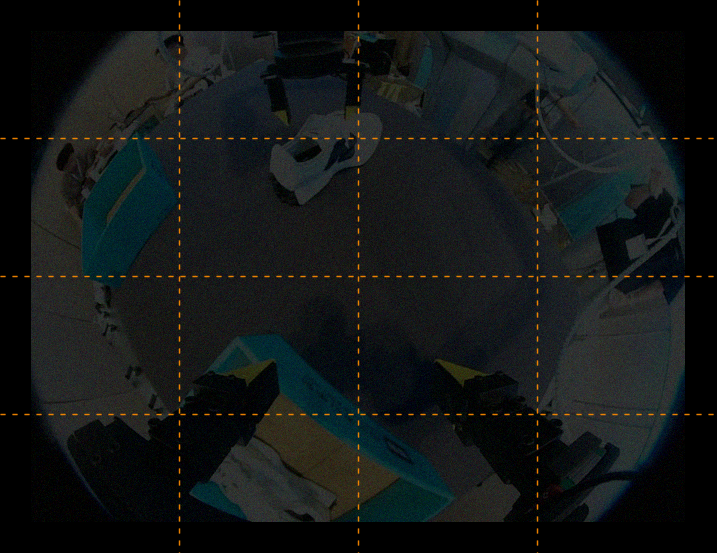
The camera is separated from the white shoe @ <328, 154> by three hundred thirty-one millimetres.
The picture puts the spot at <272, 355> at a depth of two hundred thirty-five millimetres.
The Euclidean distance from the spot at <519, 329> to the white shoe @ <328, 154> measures five hundred twenty-eight millimetres.
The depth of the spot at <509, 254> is four hundred five millimetres.
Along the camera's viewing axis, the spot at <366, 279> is three hundred sixty-four millimetres out.
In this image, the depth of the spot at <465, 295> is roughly three hundred seventy-four millimetres.
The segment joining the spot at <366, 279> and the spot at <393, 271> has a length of forty-nine millimetres.
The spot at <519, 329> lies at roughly three hundred seventy-one millimetres from the camera.
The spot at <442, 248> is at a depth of three hundred eighty-nine millimetres.
